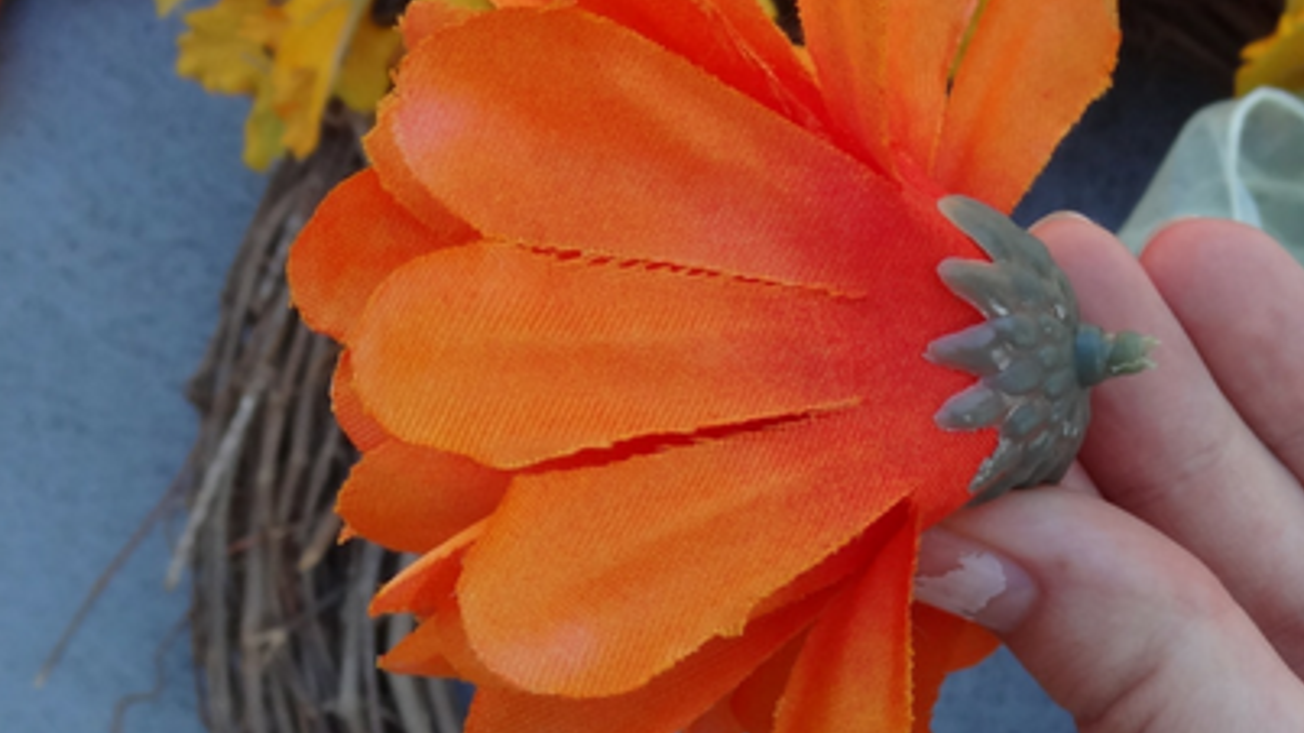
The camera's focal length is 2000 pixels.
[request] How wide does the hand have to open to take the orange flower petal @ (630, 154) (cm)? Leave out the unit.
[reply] 2.2
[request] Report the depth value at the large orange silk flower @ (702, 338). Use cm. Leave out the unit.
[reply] 20.0
